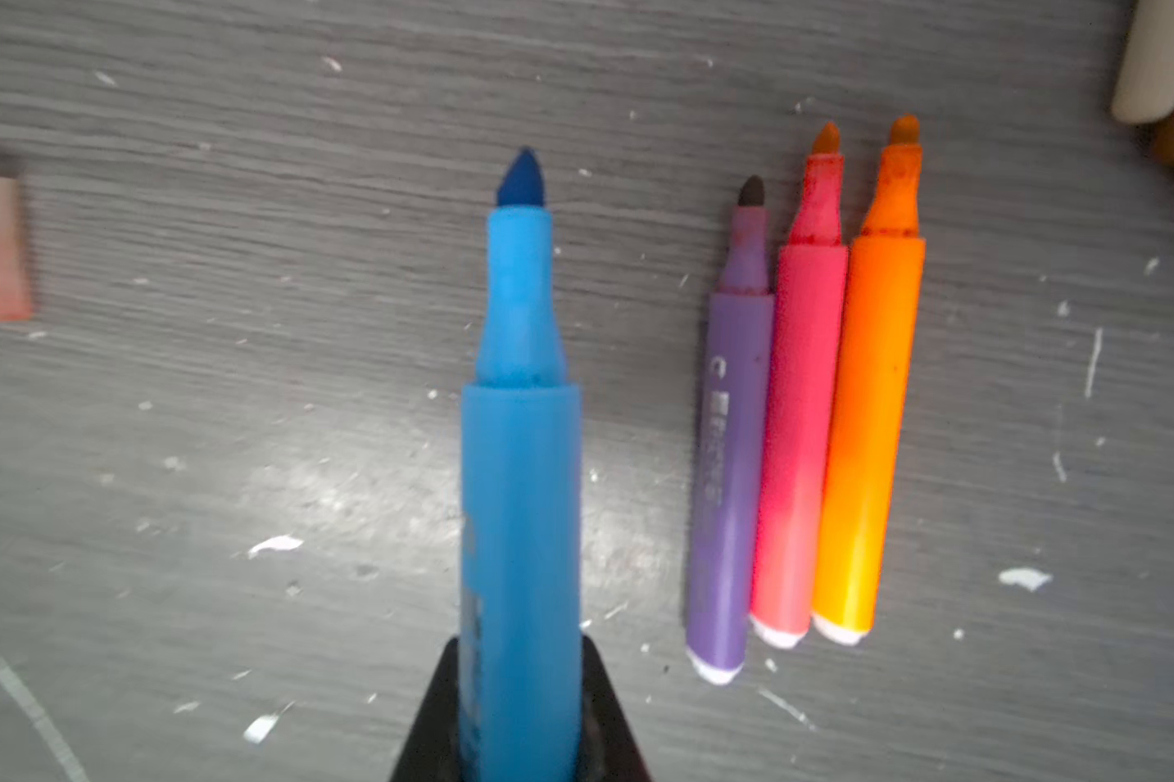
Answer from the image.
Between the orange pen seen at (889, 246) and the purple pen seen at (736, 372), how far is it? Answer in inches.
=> Roughly 1.7 inches in a straight line.
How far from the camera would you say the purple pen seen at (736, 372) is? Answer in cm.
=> It's roughly 13.3 centimeters from the lens.
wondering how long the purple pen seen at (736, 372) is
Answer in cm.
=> Estimated 12.3 centimeters.
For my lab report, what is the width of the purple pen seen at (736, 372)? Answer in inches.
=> That'd be about 0.6 inches.
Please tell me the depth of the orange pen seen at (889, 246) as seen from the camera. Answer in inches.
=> It's about 4.9 inches away.
